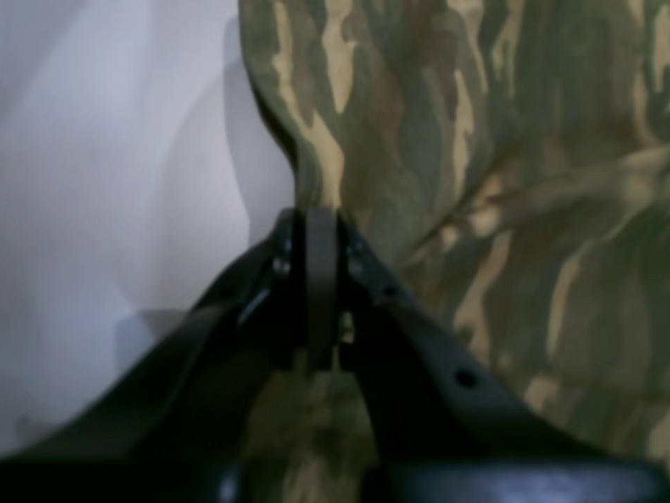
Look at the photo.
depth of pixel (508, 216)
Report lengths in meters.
0.158 metres
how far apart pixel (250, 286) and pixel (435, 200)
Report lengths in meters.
0.097 metres
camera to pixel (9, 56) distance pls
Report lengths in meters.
0.186 metres
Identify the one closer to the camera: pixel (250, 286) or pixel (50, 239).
pixel (250, 286)
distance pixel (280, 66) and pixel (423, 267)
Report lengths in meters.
0.103 metres
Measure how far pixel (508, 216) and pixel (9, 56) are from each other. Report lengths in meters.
0.257 metres
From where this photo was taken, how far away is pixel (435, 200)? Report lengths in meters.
0.157 metres
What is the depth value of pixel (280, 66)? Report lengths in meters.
0.160 metres
